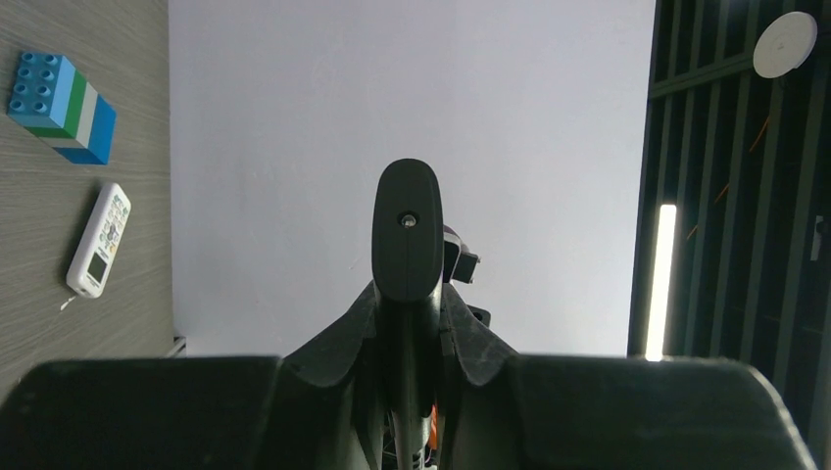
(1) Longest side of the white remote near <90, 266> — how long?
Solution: About 0.130 meters.
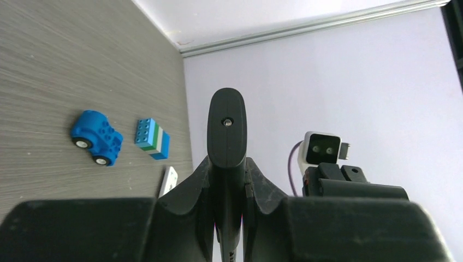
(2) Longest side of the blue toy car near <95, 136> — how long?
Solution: About 0.091 meters.
